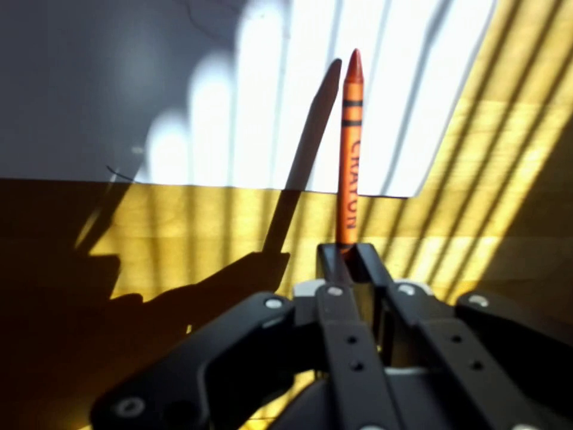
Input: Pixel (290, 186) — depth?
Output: approx. 17.9 cm
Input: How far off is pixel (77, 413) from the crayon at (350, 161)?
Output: approx. 22.0 cm
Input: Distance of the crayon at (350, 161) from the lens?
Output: approx. 15.4 cm
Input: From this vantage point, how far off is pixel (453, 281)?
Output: approx. 23.2 cm
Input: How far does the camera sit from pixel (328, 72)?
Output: approx. 15.3 cm
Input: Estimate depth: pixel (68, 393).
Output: approx. 23.8 cm
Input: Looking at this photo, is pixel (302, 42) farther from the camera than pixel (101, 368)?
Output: no
